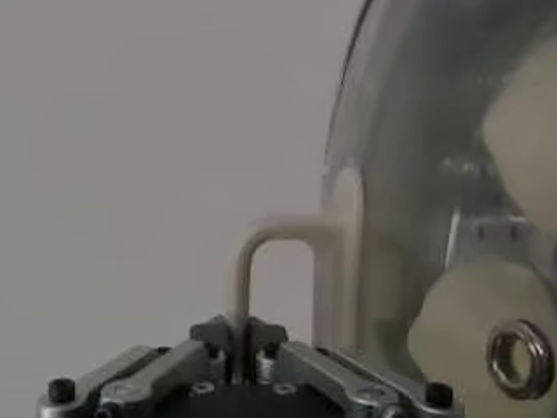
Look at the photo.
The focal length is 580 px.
Which of point (542, 154) or point (242, 28) is the shorter distance from the camera?
1. point (242, 28)
2. point (542, 154)
-> 2
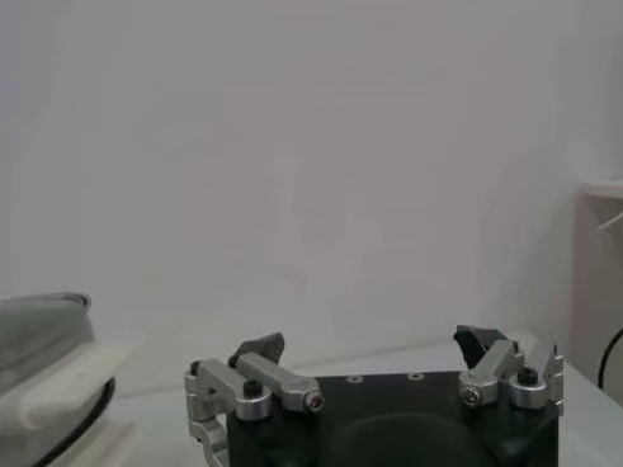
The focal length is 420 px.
Which of point (414, 59) or point (98, 385) is the shorter distance from the camera?
1. point (414, 59)
2. point (98, 385)
-> 2
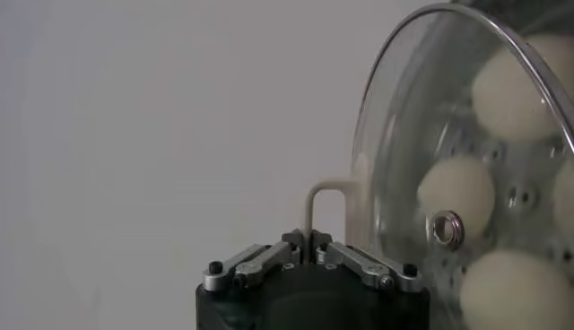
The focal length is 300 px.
Which of point (152, 92) or the baozi @ (458, 194) is the shorter distance from the camera?
1. point (152, 92)
2. the baozi @ (458, 194)
-> 2
